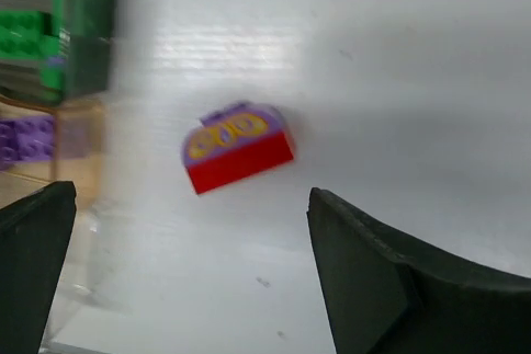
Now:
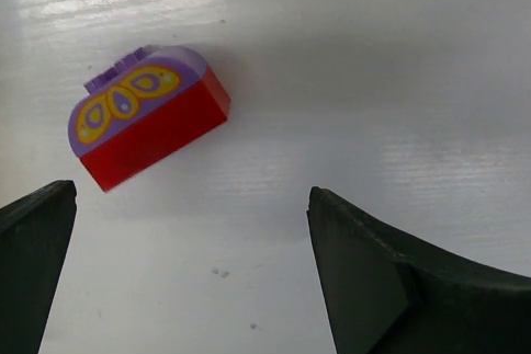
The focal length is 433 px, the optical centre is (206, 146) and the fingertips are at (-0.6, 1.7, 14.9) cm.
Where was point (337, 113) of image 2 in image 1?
[373, 172]
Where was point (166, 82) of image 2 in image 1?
[257, 126]
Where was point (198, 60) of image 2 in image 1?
[280, 116]
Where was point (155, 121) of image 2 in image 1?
[244, 151]
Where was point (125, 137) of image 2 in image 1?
[221, 159]
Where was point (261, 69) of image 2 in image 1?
[323, 130]
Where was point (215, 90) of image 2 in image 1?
[289, 138]
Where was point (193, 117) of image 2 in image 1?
[270, 153]
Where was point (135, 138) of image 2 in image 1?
[227, 161]
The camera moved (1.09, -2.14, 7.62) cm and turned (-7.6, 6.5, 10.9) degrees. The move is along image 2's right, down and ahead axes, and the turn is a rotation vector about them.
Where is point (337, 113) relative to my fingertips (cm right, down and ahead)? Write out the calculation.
Match in image 1: (373, 172)
Lens distortion: small
With the camera's turn undone = (373, 172) rotated by (7.6, -6.5, -10.9) degrees = (316, 88)
Parallax in y = 88 − 113 = -25 px
Pixels from centre = 88 − 146 = -58 px
Depth = (focal length × move down − pixels from centre × move ahead) ÷ parallax = (433 × (-2.14) − (-58) × 7.62) ÷ (-25) = (-926.62 − (-441.96)) ÷ (-25) = -484.66 ÷ (-25) = 19.4 cm
Right of the camera = (x − centre x) × depth ÷ focal length = (337 − 206) × 19.4 ÷ 433 = 5.9 cm
Down from the camera = (y − centre y) × depth ÷ focal length = (113 − 146) × 19.4 ÷ 433 = -1.5 cm
Offset = (right, down, depth) − fingertips = (5.9, -1.5, 19.4) − (-0.6, 1.7, 14.9) = (6.5, -3.2, 4.5) cm
Between the fingers? no
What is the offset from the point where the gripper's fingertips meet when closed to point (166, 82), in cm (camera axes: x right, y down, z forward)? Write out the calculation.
Match in image 1: (257, 126)
Lens distortion: small
With the camera's turn undone = (257, 126) rotated by (7.6, -6.5, -10.9) degrees = (198, 64)
Parallax in x = 198 − 166 = 32 px
Pixels from centre = 198 − 206 = -8 px
Depth = (focal length × move right − pixels from centre × move ahead) ÷ parallax = (433 × 1.09 − (-8) × 7.62) ÷ 32 = (471.97 − (-60.96)) ÷ 32 = 532.93 ÷ 32 = 16.7 cm
Right of the camera = (x − centre x) × depth ÷ focal length = (166 − 206) × 16.7 ÷ 433 = -1.5 cm
Down from the camera = (y − centre y) × depth ÷ focal length = (82 − 146) × 16.7 ÷ 433 = -2.5 cm
Offset = (right, down, depth) − fingertips = (-1.5, -2.5, 16.7) − (-0.6, 1.7, 14.9) = (-0.9, -4.2, 1.8) cm
Between the fingers? no
